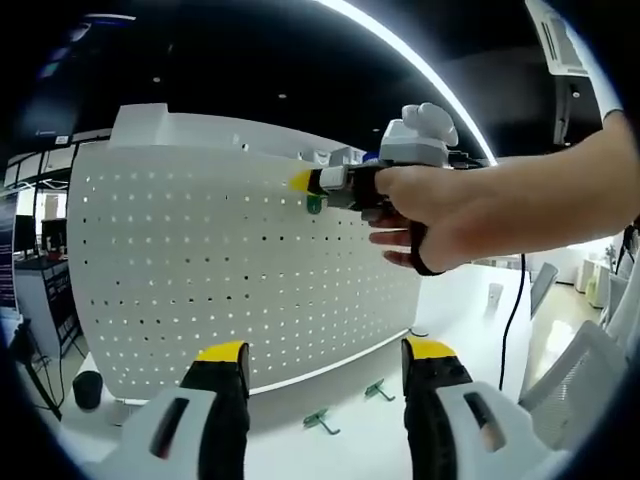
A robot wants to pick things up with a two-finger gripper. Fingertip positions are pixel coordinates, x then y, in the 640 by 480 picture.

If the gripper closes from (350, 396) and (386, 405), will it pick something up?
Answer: No

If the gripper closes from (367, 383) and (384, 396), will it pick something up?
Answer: Yes

